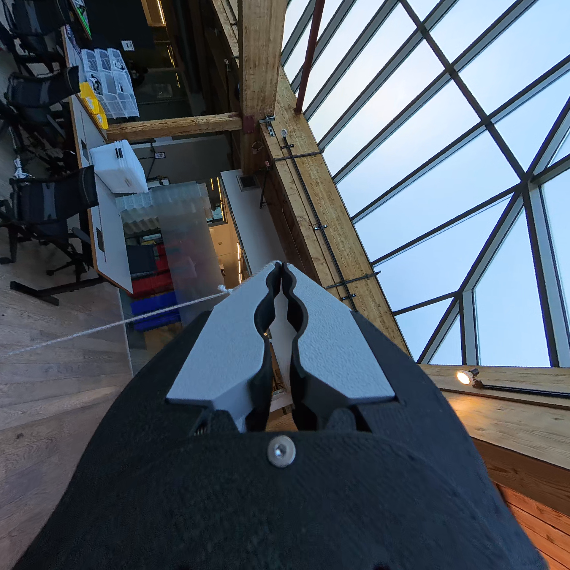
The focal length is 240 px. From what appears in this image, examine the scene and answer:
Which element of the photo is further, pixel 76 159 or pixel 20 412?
pixel 76 159

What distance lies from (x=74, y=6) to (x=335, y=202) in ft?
16.713

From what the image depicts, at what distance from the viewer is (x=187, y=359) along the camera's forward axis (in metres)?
0.075

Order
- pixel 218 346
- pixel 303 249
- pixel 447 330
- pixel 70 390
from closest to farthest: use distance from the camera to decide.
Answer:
pixel 218 346 < pixel 70 390 < pixel 447 330 < pixel 303 249

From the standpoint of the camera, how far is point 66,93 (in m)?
2.342

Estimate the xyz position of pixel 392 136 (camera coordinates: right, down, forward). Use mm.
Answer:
(1608, -2222, 3584)

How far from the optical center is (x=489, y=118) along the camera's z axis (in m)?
2.695

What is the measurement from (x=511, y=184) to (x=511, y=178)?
6.4cm

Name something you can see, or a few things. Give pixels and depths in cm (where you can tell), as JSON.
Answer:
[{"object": "knot", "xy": [223, 289]}, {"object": "white table", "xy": [107, 234], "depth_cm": 269.4}, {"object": "string", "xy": [117, 323]}]

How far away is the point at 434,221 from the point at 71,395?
15.679 ft

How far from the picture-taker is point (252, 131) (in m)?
4.431

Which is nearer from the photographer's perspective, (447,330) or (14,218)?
(14,218)

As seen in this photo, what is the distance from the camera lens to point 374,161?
382.0cm

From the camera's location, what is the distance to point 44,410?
2.176 meters

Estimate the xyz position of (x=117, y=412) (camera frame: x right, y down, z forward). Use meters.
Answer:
(-0.043, 0.033, 0.061)

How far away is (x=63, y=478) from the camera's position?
7.115 ft

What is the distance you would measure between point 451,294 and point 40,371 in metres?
4.554

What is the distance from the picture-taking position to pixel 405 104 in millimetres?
3384
